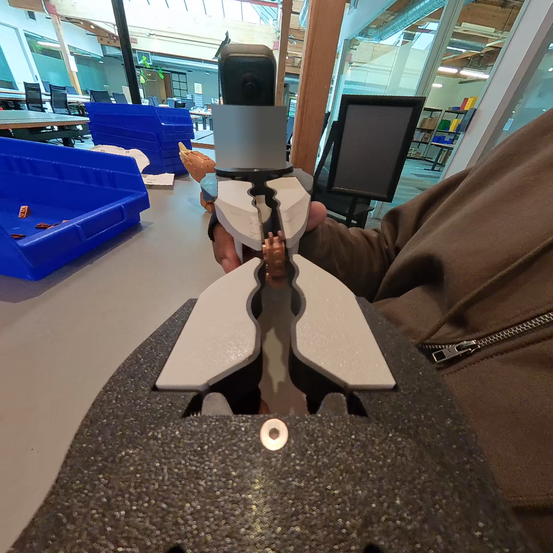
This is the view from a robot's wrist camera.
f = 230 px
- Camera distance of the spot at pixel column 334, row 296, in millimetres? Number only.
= 95
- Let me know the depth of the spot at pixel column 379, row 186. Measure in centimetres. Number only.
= 84.1
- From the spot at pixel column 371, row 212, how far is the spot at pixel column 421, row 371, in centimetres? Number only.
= 334.0
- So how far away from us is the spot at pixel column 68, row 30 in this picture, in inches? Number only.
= 191.5
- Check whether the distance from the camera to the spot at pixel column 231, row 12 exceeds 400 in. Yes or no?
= no
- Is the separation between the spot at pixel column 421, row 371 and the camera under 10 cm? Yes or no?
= yes
